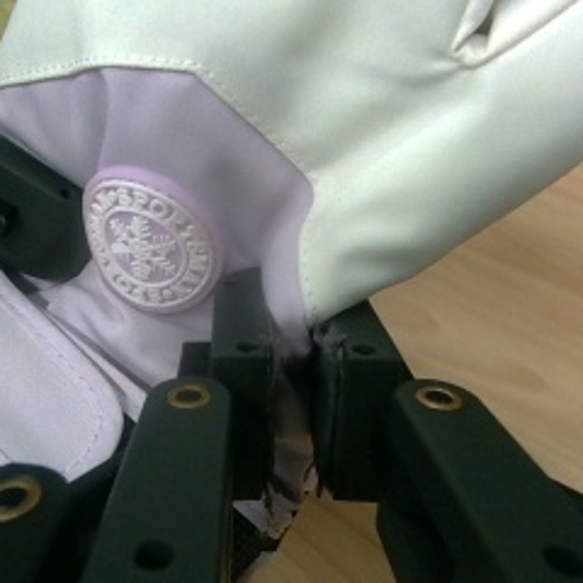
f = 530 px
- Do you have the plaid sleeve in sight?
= No
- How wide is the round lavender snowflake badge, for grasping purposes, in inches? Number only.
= 1.0
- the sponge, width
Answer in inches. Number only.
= Not in the image
